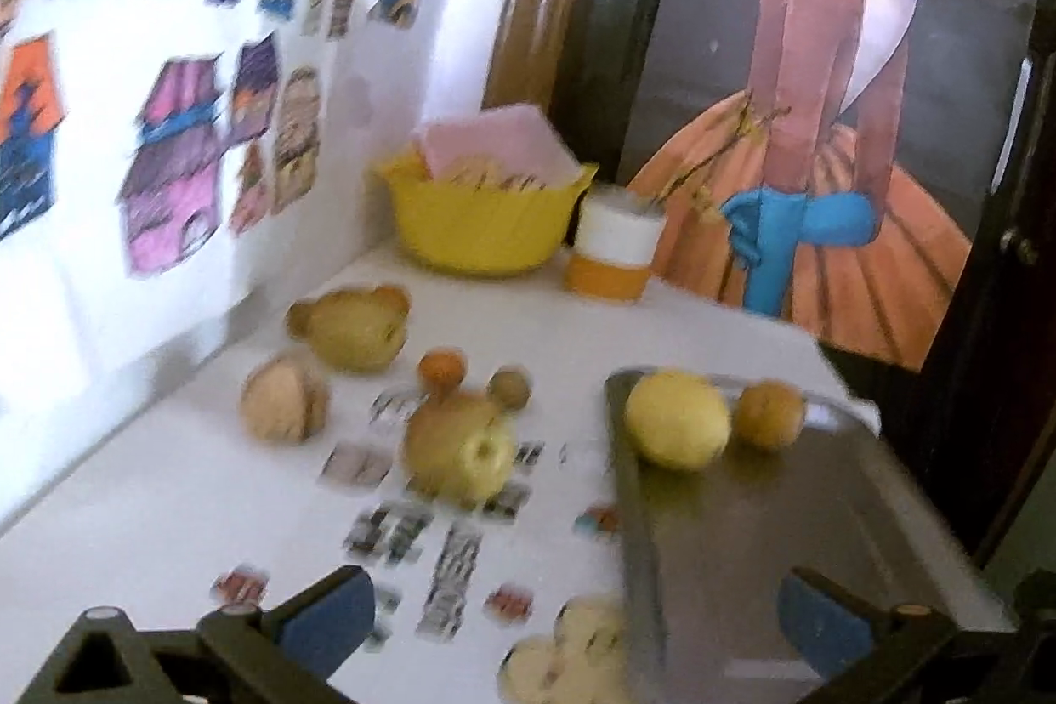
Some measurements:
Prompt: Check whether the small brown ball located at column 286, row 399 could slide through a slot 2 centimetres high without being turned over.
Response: Nope

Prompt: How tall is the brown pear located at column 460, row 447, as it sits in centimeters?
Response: 4.9

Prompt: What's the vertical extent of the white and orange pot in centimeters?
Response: 9.9

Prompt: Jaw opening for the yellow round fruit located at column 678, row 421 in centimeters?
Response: 6.1

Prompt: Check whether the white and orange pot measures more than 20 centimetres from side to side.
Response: Nope

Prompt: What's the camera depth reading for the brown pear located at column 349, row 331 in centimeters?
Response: 35.8

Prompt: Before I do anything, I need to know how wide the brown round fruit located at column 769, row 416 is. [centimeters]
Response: 4.5

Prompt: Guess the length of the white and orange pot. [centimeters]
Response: 10.8

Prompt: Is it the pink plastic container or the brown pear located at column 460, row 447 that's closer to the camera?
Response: brown pear

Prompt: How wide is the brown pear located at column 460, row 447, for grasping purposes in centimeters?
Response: 4.9

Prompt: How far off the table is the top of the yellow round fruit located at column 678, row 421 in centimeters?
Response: 4.8

